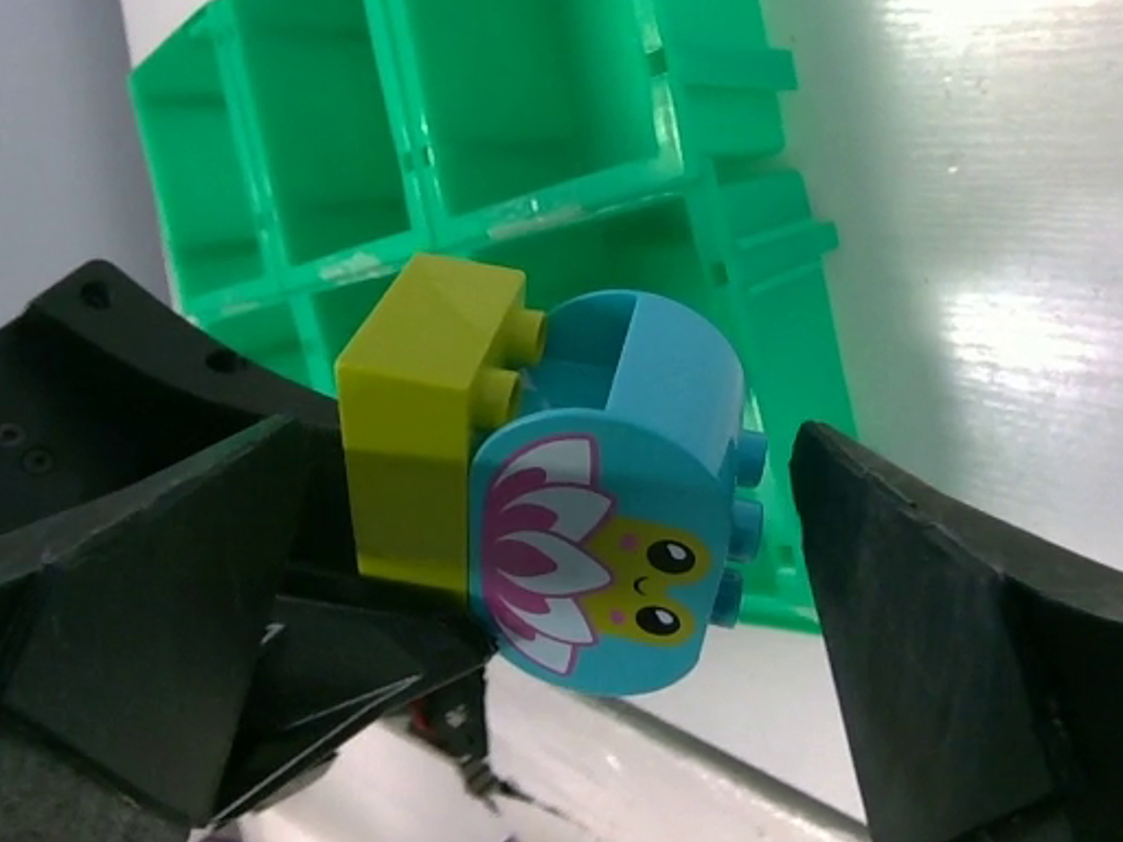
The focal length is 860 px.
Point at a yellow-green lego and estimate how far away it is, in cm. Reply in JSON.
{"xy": [424, 373], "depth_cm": 11.9}
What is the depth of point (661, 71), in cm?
24.6
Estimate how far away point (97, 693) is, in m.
0.087
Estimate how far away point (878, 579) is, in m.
0.107
